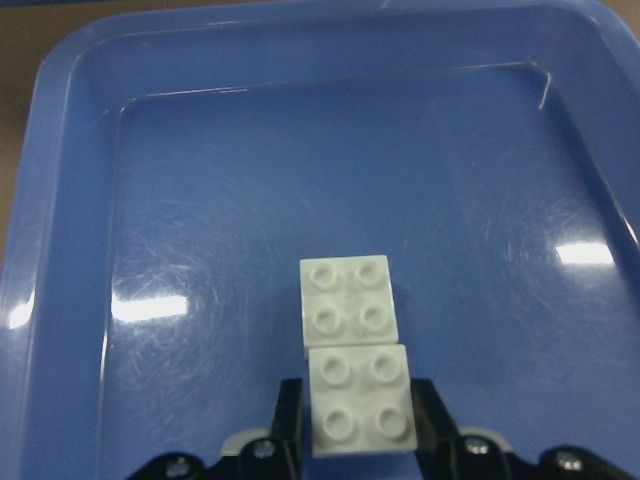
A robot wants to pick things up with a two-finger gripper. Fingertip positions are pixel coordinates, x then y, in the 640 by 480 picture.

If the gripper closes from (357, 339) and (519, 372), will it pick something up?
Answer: No

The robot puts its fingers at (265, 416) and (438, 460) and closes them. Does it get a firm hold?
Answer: Yes

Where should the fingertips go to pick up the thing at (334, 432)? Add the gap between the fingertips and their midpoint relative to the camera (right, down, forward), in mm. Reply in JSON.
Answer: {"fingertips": [[273, 362], [428, 348]], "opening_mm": 55, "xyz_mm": [9, 42, 164]}

